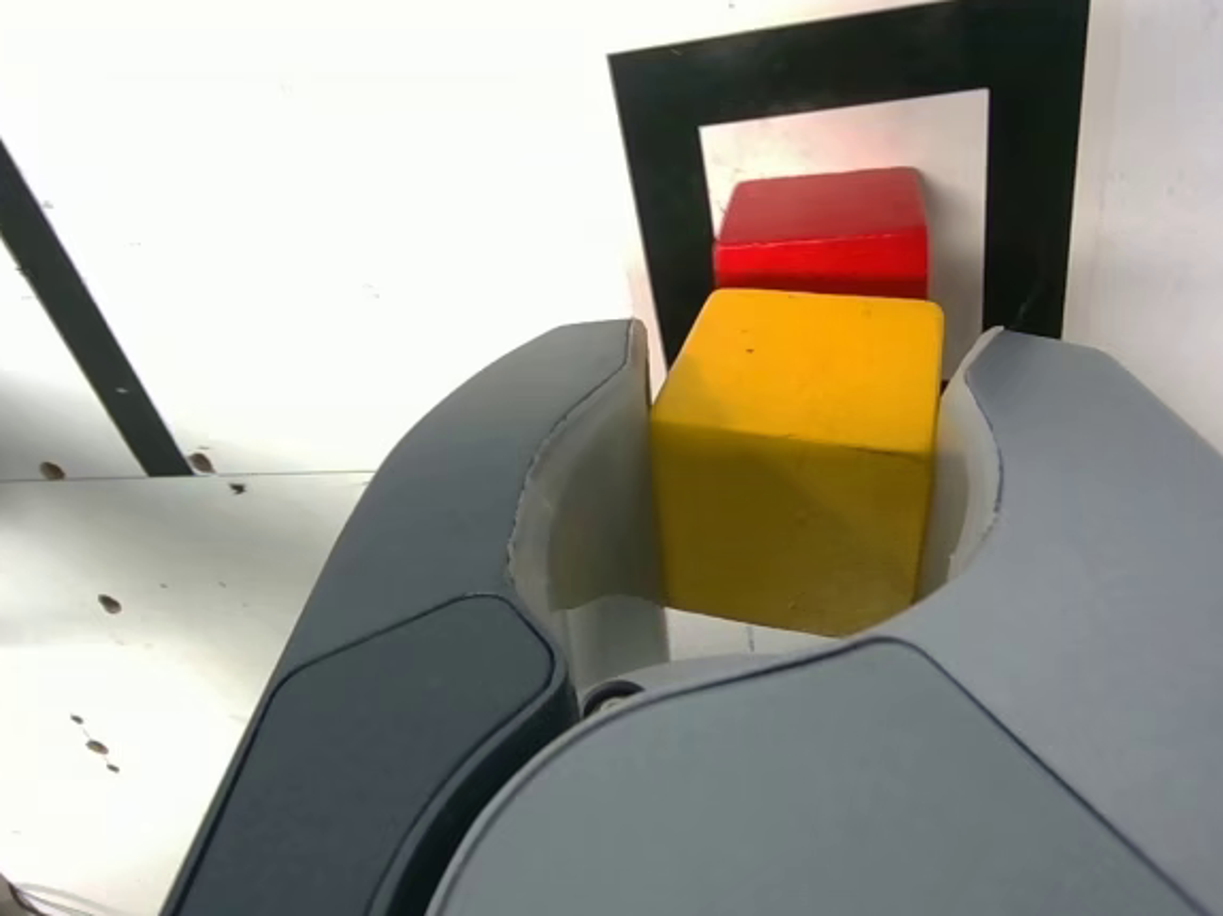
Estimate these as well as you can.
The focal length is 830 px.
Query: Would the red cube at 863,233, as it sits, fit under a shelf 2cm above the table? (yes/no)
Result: no
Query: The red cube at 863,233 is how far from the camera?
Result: 15.4cm
